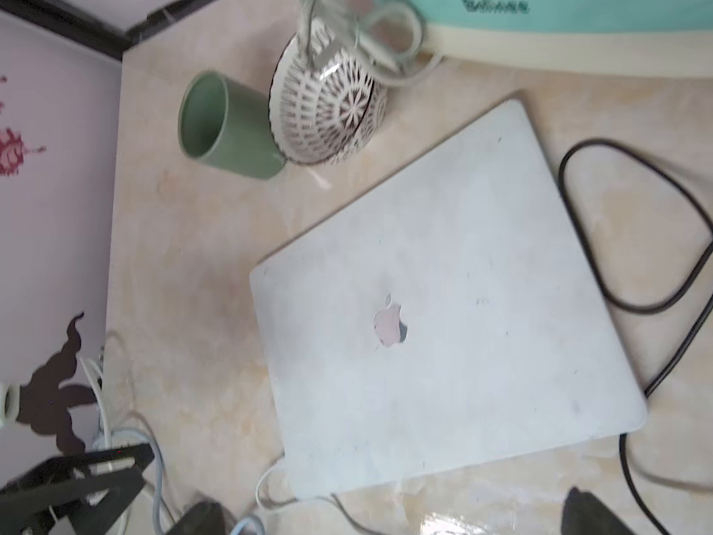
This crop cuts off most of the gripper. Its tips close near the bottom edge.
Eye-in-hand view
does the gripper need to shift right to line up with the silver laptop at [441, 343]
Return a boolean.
True
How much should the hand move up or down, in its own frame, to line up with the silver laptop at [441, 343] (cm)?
9.7 centimeters down
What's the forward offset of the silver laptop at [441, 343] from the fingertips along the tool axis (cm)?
21.2 centimeters
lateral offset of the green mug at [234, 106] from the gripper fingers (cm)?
14.4 centimeters to the left
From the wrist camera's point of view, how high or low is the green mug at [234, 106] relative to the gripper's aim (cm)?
4.6 centimeters up
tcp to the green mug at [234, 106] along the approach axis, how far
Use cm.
34.6 centimeters
